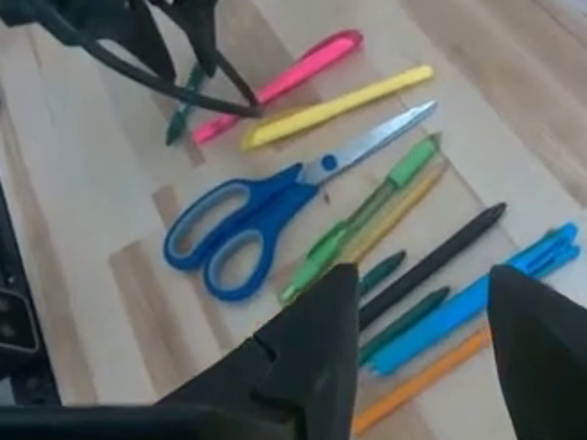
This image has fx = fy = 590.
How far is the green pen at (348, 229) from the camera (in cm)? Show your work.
Physical size ≈ 13.8 cm
Edges: (280, 297), (439, 139)
Size in pixels = sqrt((439 - 280)^2 + (297 - 139)^2) = 224 px
Distance = focal length * physical size / size in pixels = 590 * 13.8 / 224 = 36.3 cm
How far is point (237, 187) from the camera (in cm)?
38.1
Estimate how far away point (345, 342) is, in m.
0.083
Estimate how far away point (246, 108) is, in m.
0.407
